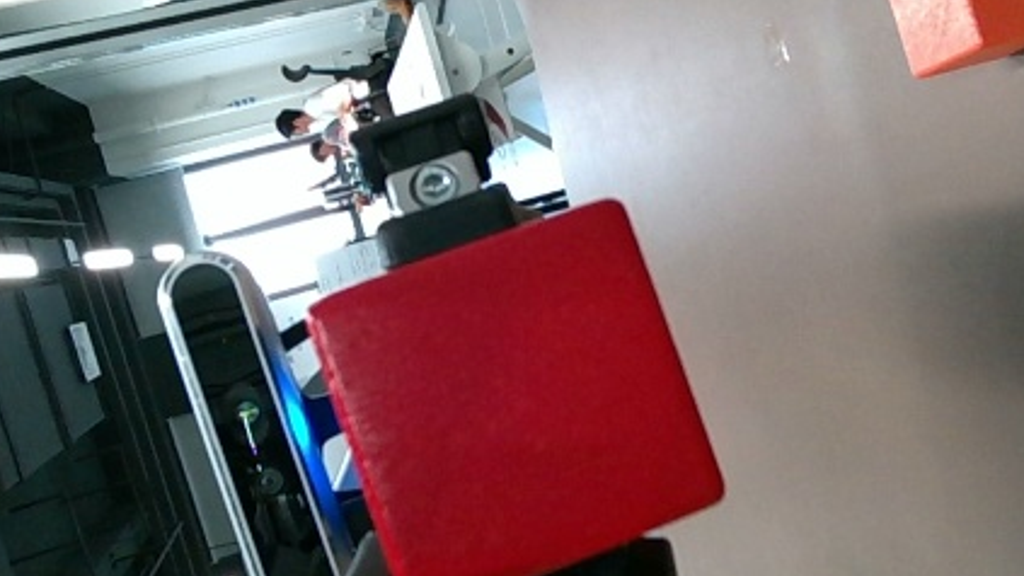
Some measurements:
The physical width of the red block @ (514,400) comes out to six centimetres.
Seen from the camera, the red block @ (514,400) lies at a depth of sixteen centimetres.
